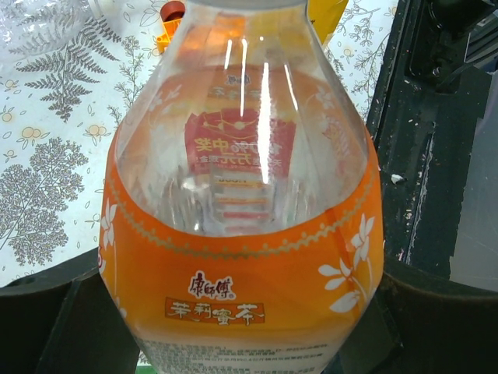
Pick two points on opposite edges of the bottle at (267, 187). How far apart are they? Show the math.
Physical size ≈ 6.6 cm
Edges: (104, 187), (379, 187)
Size in the image = 379 − 104 = 275 px
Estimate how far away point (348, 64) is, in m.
0.358
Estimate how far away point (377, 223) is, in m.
0.074
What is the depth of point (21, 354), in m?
0.029
